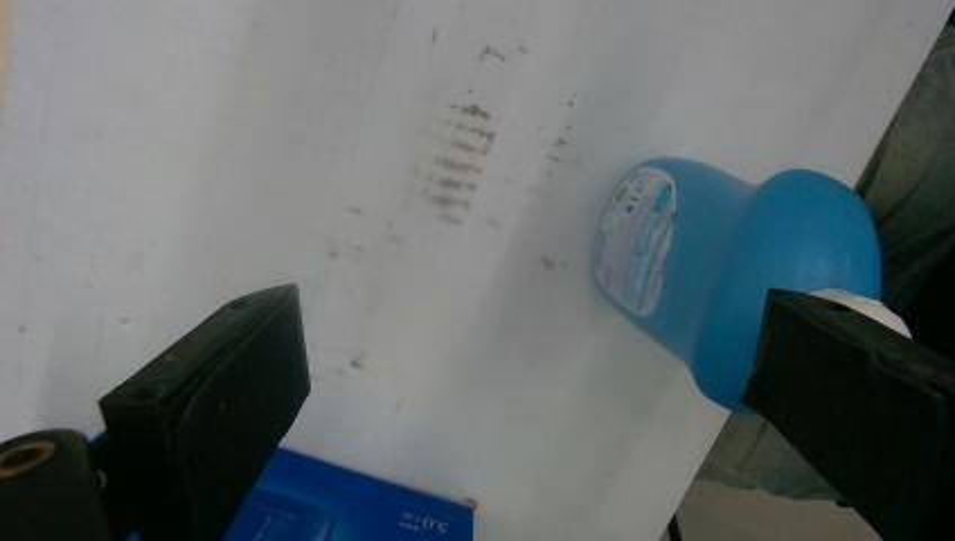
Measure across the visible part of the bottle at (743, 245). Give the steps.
Real span ≈ 8.5 cm
Edge pixels: (653, 336), (817, 172)
Span in the image = √((817 - 653)² + (336 - 172)²) = 232 px
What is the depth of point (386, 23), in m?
0.28
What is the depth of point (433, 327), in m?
0.32
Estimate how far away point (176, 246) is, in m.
0.31
